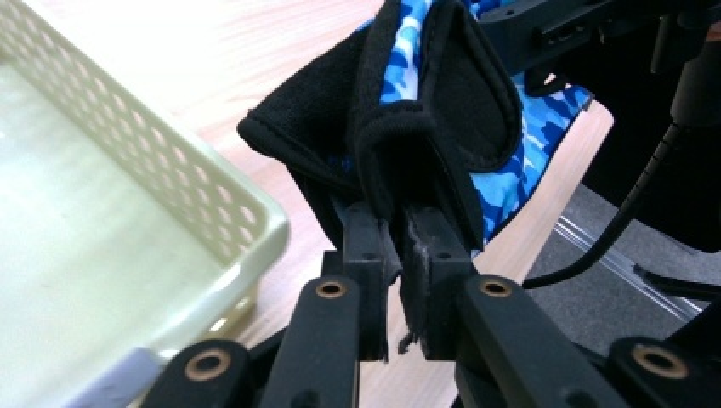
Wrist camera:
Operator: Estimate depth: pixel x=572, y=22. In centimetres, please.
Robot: 12.4
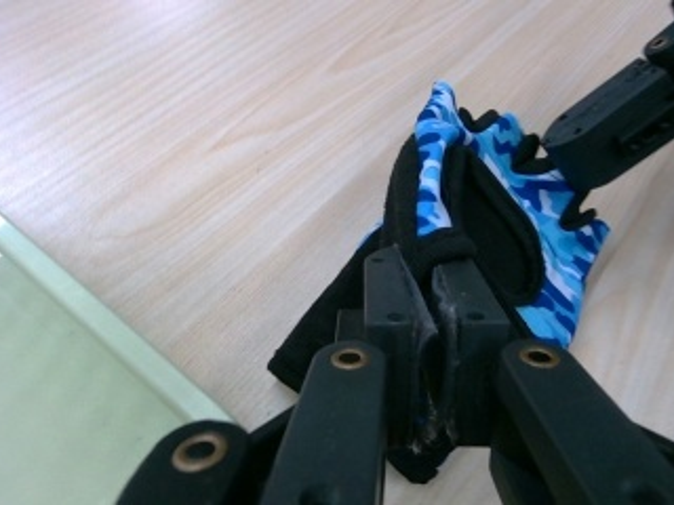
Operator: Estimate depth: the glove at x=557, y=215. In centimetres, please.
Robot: 16.6
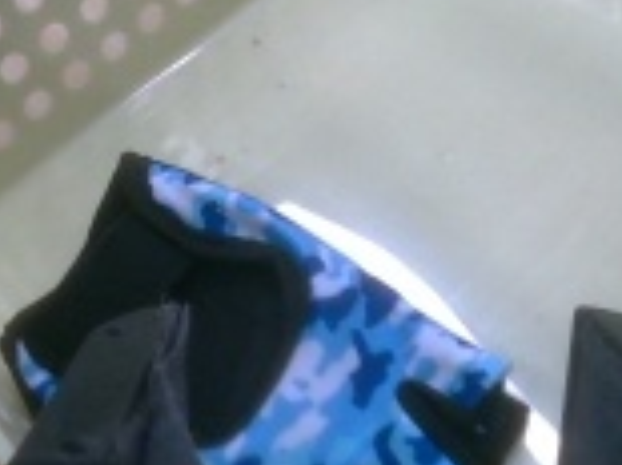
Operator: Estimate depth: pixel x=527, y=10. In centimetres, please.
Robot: 28.0
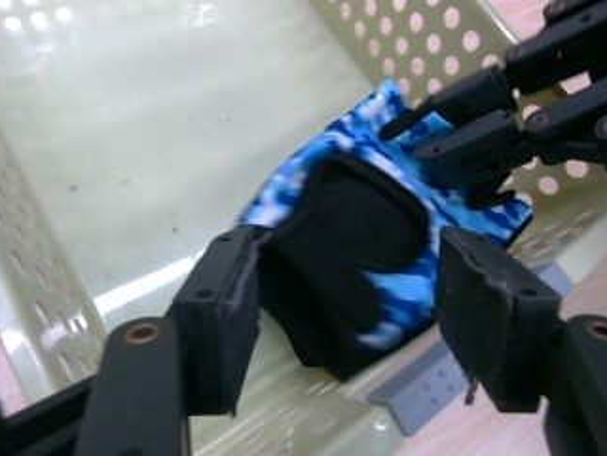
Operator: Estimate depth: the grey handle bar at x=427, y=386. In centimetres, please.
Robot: 11.0
